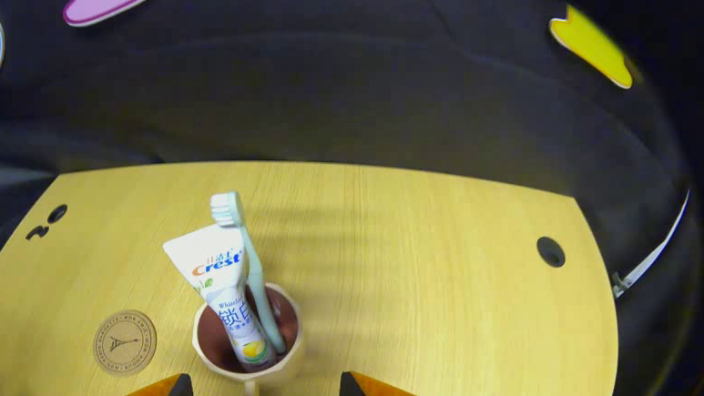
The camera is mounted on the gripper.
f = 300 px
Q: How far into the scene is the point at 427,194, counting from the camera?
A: I'd estimate 16.5 inches.
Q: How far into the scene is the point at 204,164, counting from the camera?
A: I'd estimate 17.6 inches.
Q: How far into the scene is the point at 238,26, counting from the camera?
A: I'd estimate 9.2 inches.
